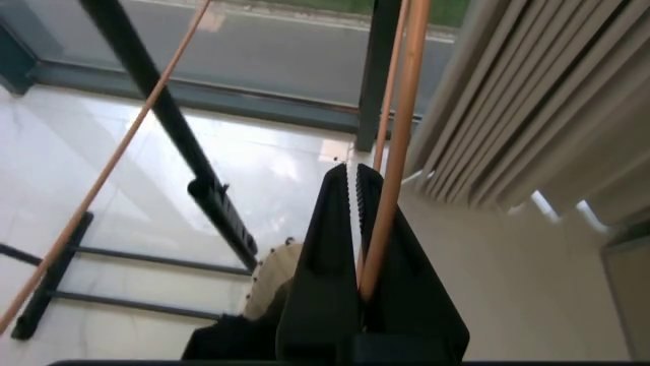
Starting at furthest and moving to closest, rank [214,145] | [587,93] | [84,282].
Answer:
[214,145] → [84,282] → [587,93]

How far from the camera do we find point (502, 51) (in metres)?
0.717

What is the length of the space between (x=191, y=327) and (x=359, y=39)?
102.1 centimetres

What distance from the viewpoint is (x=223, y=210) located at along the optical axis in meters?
0.428

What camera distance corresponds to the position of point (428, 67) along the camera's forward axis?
3.407ft

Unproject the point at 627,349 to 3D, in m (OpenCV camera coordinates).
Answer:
(0.930, 0.509, 0.993)

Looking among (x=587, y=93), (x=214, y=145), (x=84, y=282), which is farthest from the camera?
(x=214, y=145)

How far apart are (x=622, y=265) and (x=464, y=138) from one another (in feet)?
2.275

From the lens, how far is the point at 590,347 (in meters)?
0.994

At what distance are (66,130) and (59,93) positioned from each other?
0.214 meters

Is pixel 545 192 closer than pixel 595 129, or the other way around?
pixel 595 129

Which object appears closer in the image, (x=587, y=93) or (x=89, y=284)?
(x=587, y=93)

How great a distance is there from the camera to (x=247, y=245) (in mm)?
564

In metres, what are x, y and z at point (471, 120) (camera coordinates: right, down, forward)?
(0.393, -0.167, 0.868)

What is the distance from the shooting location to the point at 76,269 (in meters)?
1.044

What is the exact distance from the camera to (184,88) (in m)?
1.329

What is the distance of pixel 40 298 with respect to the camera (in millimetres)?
964

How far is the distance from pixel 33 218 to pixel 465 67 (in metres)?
1.439

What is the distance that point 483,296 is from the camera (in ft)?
3.437

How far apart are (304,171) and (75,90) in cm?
104.7

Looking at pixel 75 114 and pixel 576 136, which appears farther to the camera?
pixel 75 114

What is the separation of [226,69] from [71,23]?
1.871 ft

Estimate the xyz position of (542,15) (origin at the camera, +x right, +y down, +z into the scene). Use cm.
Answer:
(43.0, -32.9, 63.5)
